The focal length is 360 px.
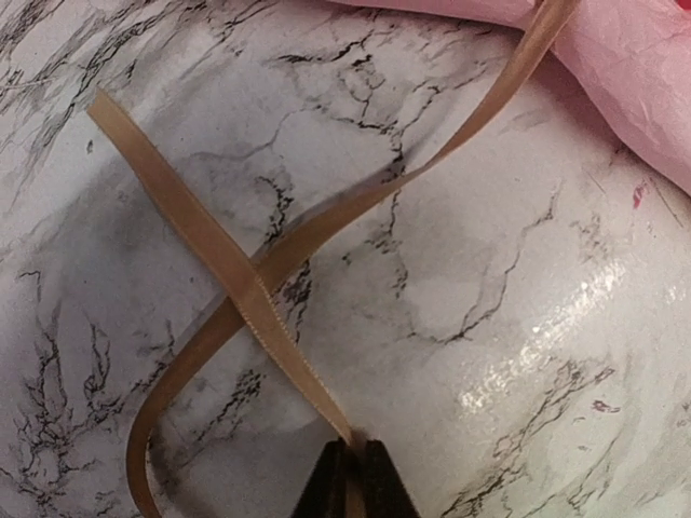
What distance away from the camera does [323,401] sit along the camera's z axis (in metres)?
0.096

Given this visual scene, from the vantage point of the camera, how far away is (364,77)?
0.099 m

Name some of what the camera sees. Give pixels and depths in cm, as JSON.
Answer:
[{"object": "ribbon", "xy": [259, 297], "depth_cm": 9.8}]

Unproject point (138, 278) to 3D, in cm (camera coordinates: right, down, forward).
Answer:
(-6.6, 0.4, 10.0)

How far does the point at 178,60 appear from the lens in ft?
0.337

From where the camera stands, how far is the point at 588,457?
9.1 cm

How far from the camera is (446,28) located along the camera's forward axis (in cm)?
9.9

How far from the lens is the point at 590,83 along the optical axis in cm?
7.5

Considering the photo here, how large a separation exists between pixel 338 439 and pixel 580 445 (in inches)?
3.05

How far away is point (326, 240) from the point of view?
9.8 cm

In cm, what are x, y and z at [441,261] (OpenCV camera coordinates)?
(2.4, -0.1, 9.6)

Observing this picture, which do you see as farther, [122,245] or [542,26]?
[122,245]

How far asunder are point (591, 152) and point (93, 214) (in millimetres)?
165

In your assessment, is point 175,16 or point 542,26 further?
point 175,16

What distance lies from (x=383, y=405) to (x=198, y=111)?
4.11 inches

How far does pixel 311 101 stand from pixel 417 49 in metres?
0.038

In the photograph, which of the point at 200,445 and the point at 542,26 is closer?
the point at 542,26

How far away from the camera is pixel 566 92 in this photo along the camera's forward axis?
9.6cm
